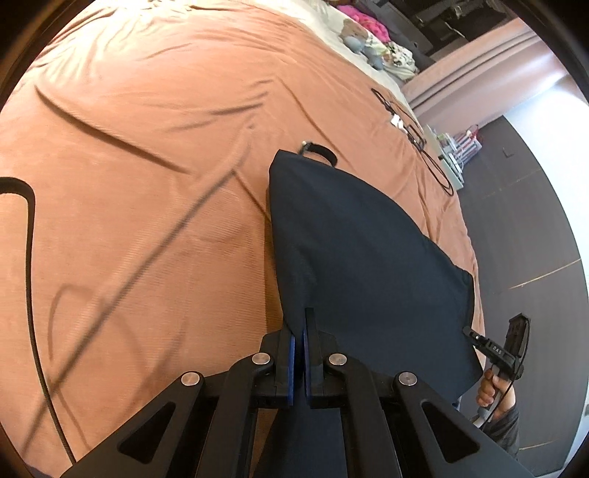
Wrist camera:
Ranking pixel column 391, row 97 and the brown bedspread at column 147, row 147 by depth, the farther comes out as pixel column 391, row 97.
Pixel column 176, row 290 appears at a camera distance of 131 mm.
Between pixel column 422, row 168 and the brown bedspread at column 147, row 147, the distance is 567 mm.
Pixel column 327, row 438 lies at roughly 114 mm from the camera.
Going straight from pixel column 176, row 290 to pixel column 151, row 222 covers 49 mm.
